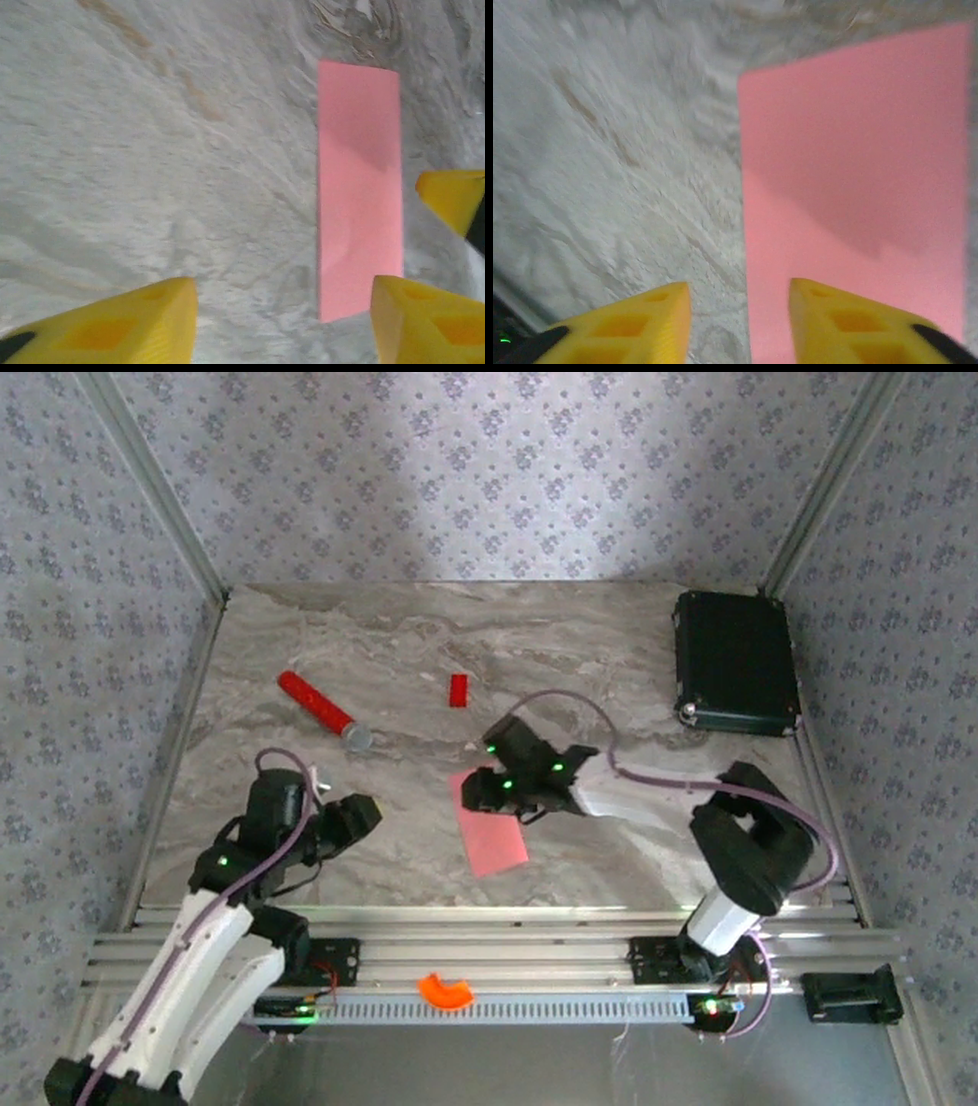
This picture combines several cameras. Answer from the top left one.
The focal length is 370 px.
- Suppose you drive the end effector forward by 77 mm. Would you still come up short of the narrow folded salmon-pink rectangle located at 359,187?
A. Yes B. No
- A. Yes
- Relative to where the hand is now, is the narrow folded salmon-pink rectangle located at 359,187 left or right?
A. right B. left
- A. right
